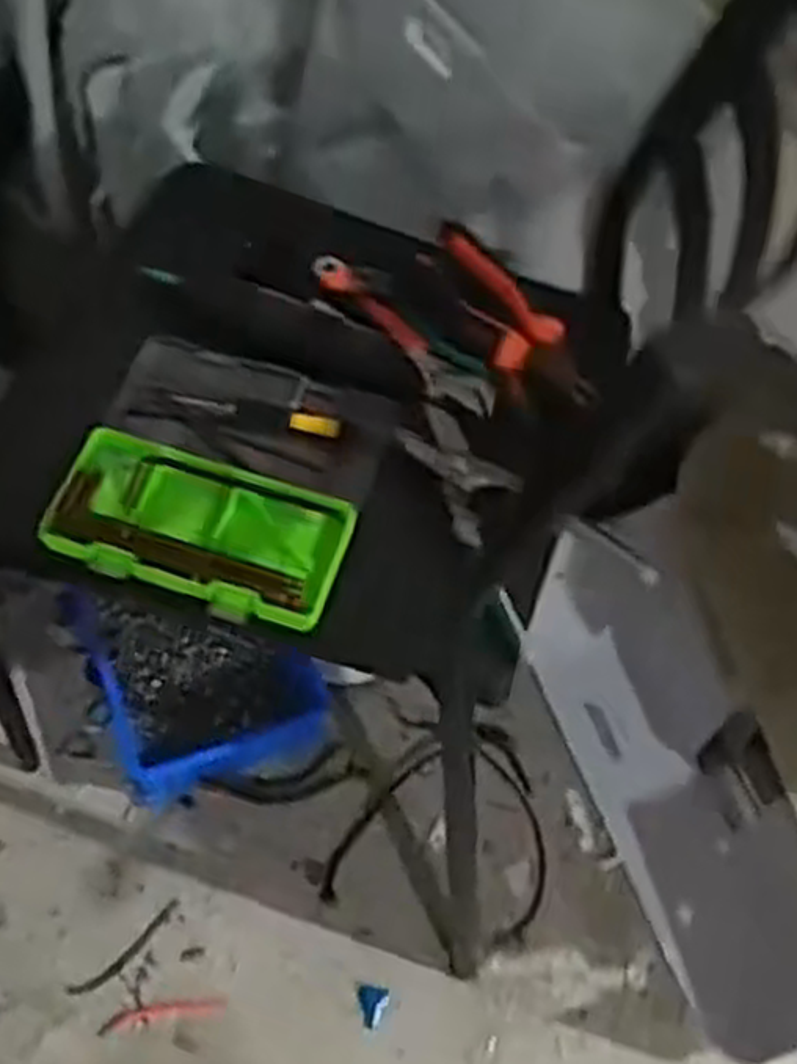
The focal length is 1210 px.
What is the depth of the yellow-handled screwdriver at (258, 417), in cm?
86.6
